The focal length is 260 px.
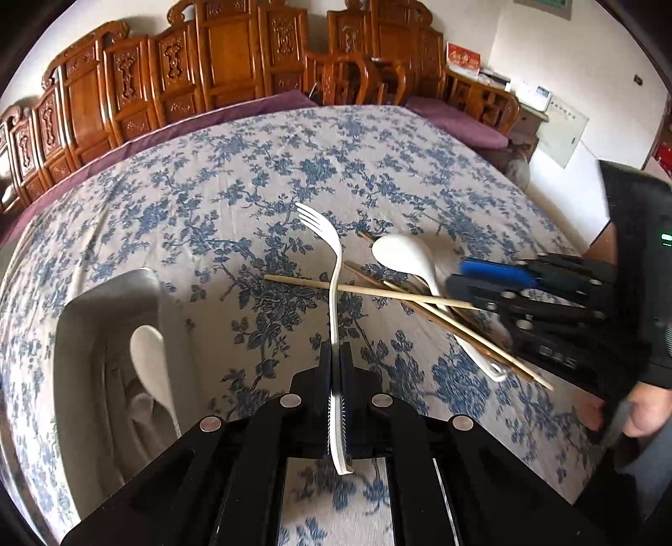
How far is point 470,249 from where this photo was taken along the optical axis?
26.3 cm

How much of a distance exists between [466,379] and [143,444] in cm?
26.3

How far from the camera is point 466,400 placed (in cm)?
17.0

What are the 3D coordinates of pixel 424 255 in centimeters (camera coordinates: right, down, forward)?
(7.8, -2.7, 21.6)

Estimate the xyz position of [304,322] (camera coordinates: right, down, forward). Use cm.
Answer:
(-2.4, 2.9, 20.2)

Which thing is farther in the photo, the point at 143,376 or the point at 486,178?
the point at 486,178

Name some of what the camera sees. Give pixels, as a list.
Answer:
- single white holder (84, 319)

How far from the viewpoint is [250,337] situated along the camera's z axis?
0.191m

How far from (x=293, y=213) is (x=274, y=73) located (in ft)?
3.418

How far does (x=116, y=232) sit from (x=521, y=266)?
44.4 cm

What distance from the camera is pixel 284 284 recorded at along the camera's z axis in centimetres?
22.1

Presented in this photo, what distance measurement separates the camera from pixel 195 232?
0.251 meters

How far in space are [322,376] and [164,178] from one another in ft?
1.316

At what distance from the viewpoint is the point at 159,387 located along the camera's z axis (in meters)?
0.146

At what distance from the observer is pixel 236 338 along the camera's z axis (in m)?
0.189

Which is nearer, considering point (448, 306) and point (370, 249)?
point (448, 306)

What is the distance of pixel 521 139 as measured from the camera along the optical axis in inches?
41.83

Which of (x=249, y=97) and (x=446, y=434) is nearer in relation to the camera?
(x=446, y=434)
